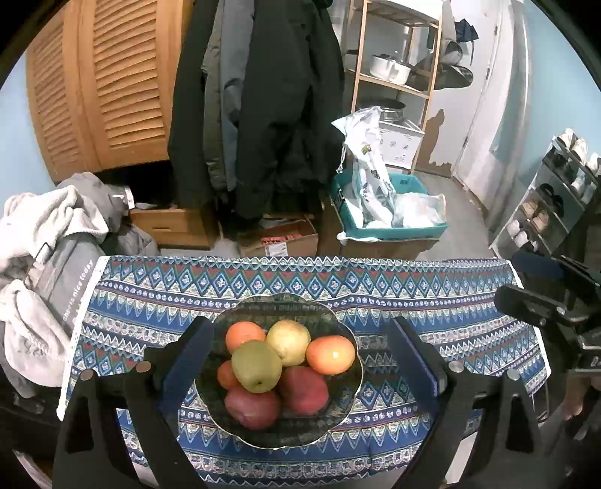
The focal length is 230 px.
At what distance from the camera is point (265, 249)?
770 mm

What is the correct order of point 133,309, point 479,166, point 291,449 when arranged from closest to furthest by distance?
point 291,449
point 133,309
point 479,166

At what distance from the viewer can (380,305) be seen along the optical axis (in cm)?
40.6

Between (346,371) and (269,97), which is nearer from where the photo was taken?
(346,371)

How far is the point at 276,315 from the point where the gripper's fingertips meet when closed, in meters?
0.250

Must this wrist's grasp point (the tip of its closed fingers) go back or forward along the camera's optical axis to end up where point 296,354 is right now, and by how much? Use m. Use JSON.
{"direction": "forward", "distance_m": 0.168}

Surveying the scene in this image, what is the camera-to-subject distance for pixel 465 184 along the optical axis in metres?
1.545

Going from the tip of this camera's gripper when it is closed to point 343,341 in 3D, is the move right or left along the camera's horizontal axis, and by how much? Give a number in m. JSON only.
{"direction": "right", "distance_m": 0.061}

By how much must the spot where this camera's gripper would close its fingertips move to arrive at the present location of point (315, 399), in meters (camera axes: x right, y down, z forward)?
(0.022, 0.156, 0.128)

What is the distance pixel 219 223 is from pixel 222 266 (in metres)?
0.547

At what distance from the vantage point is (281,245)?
2.571 ft

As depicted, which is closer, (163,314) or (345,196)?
(163,314)

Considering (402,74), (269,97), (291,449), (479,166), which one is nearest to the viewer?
(291,449)

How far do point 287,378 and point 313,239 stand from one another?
0.586 metres

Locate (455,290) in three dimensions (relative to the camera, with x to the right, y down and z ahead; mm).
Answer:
(374, 88, 455)

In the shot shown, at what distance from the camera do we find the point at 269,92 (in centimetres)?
40.5

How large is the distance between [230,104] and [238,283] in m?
0.392

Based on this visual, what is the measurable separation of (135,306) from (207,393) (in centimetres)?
23.2

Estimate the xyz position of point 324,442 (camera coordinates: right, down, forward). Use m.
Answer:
(0.037, 0.276, 0.254)

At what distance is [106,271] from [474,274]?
2.941 ft

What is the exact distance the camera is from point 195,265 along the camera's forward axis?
1.386 ft

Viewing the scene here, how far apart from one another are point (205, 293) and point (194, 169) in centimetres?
34.5

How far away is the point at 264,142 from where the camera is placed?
18.50 inches

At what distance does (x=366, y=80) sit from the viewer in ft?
1.889

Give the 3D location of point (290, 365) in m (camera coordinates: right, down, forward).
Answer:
(-0.012, 0.158, 0.299)

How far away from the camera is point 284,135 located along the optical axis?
0.493m

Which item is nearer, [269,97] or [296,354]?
[296,354]
